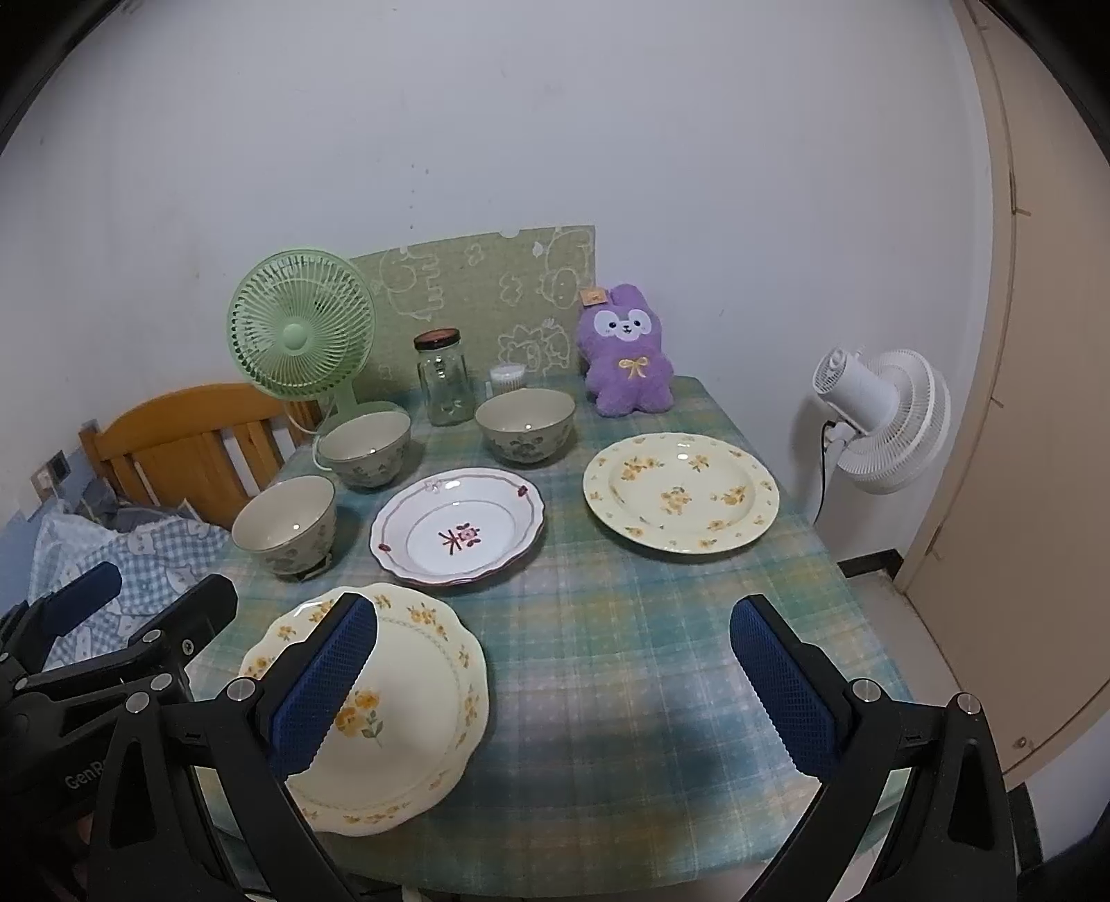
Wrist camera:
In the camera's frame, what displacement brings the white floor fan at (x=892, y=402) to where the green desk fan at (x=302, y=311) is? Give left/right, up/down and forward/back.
90.6 cm to the left, 7.7 cm up and 12.3 cm back
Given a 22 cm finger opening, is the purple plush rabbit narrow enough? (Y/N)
Y
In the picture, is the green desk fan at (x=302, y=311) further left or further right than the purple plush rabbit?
left
